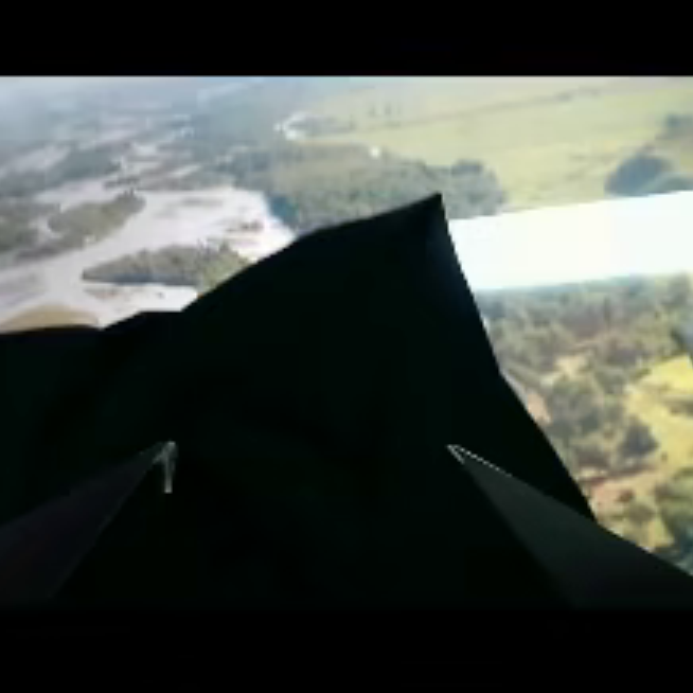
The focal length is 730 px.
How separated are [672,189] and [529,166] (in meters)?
0.082

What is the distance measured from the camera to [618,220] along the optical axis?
17.51 inches

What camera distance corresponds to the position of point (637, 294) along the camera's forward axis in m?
0.429

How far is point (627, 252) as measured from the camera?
0.438 meters

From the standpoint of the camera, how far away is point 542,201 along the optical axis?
1.505ft

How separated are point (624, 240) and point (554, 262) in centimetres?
4.1

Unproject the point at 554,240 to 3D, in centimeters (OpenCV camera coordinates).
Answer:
(12.4, -6.3, 44.9)

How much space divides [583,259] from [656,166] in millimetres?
71

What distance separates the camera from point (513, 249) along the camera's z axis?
45.2 cm

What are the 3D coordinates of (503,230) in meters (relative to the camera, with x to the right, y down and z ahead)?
(0.096, -0.071, 0.457)

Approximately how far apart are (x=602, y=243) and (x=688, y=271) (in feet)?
0.159

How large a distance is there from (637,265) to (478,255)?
0.293ft

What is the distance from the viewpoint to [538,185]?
463mm

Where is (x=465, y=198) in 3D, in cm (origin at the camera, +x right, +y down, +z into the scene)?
(7.5, -9.3, 46.9)

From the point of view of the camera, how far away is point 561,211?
0.454 m

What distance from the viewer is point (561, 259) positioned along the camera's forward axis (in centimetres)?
44.4

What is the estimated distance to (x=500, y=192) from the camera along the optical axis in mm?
466
